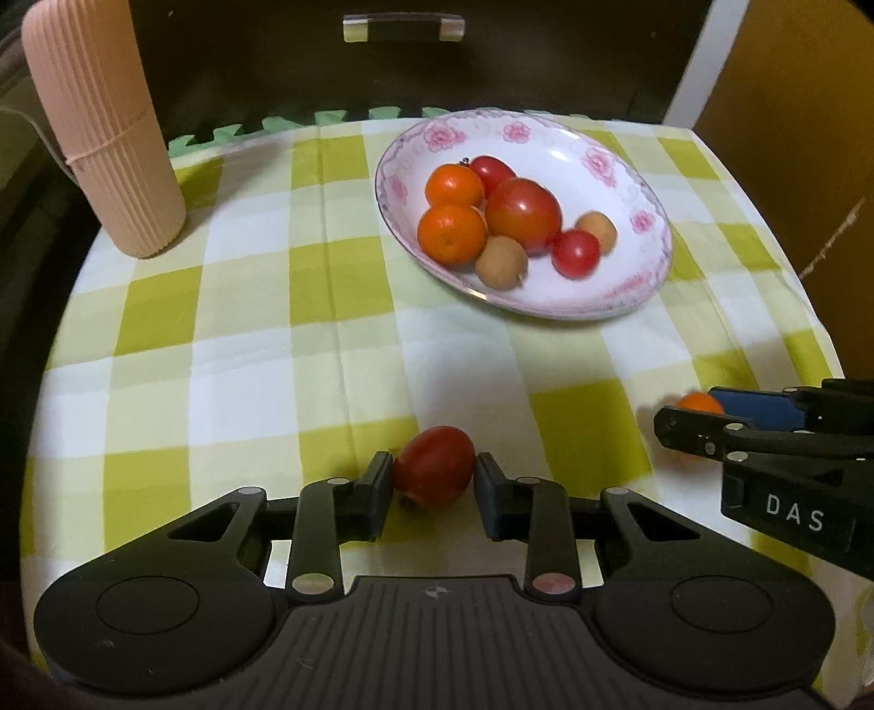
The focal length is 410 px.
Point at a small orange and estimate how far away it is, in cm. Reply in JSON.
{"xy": [453, 232], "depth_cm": 18.3}
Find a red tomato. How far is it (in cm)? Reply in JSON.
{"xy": [435, 467], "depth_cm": 14.2}
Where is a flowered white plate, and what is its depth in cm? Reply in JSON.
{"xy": [584, 176], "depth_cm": 26.0}
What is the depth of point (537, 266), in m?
0.226
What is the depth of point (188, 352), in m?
0.189
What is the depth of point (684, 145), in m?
0.317
